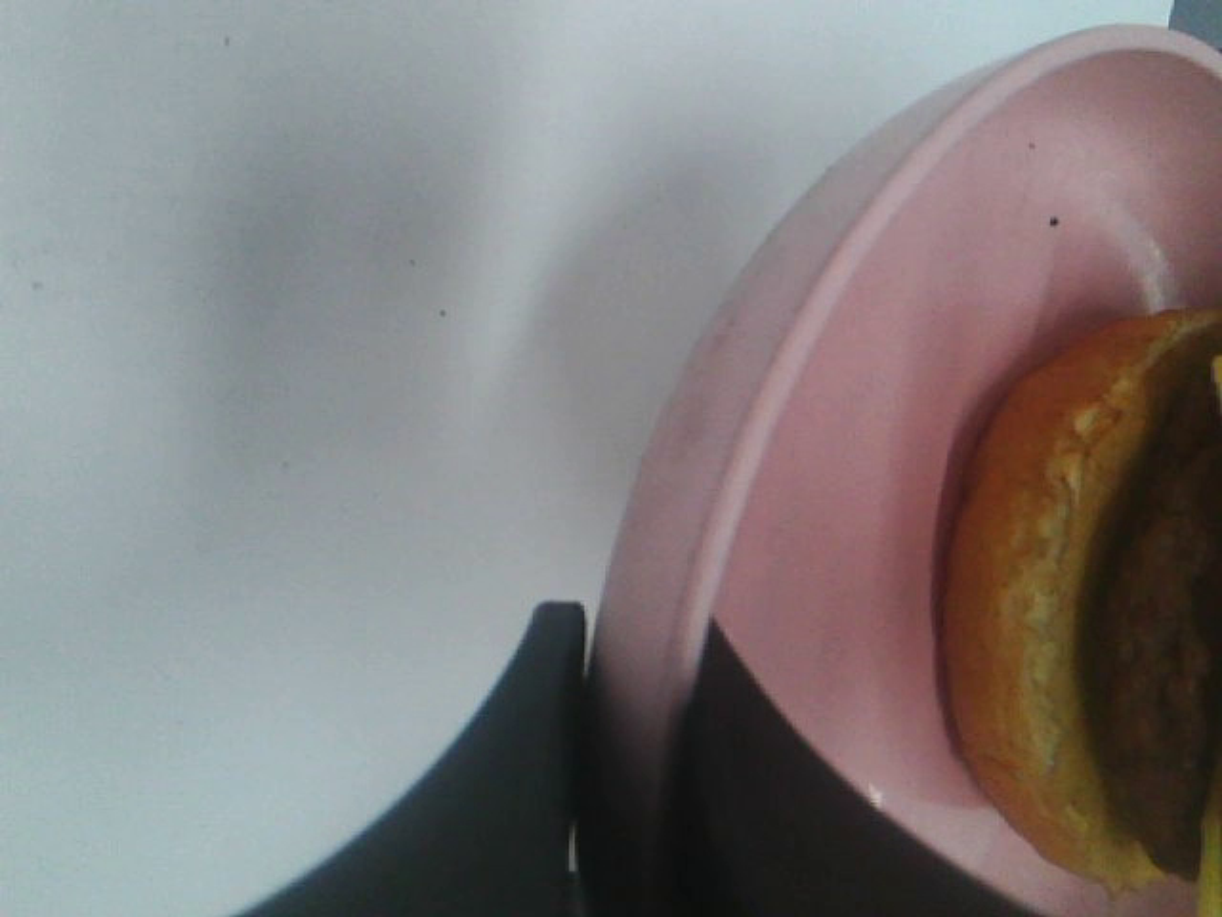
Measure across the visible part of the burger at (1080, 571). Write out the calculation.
True size ≈ 8.1 cm
Edges: (1080, 341), (1080, 874)
Size in pixels = 874 - 341 = 533 px
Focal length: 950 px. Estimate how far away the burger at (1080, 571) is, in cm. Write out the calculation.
Depth = focal length * true size / size in pixels = 950 * 8.1 / 533 = 14.4 cm
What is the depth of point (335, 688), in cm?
19.8
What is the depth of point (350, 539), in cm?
19.5
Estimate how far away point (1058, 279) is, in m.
0.154
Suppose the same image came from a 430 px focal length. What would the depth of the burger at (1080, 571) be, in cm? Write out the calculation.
Depth = focal length * true size / size in pixels = 430 * 8.1 / 533 = 6.5 cm
